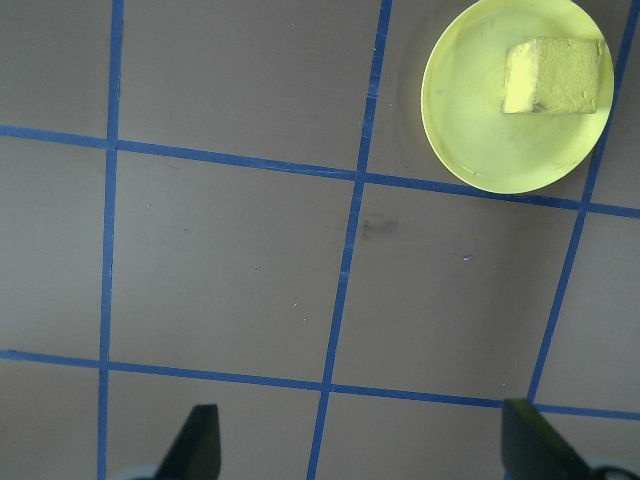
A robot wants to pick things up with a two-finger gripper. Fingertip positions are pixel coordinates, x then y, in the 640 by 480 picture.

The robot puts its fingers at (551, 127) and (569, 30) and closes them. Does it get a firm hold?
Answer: Yes

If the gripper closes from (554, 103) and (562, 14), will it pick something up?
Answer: No

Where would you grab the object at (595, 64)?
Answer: [[540, 125], [547, 29]]

